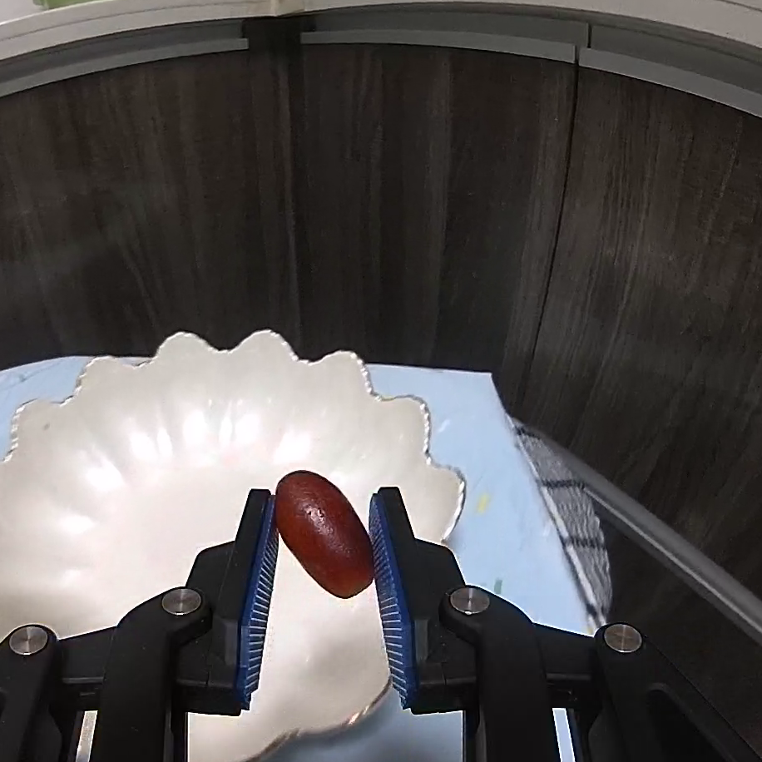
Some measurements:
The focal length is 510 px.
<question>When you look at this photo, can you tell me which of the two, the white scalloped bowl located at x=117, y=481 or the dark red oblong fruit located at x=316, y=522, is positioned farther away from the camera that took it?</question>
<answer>the white scalloped bowl</answer>
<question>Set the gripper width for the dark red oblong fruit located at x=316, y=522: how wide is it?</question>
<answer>approx. 1.6 cm</answer>
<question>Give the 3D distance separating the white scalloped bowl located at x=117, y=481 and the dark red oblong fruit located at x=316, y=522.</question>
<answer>approx. 26.8 cm</answer>
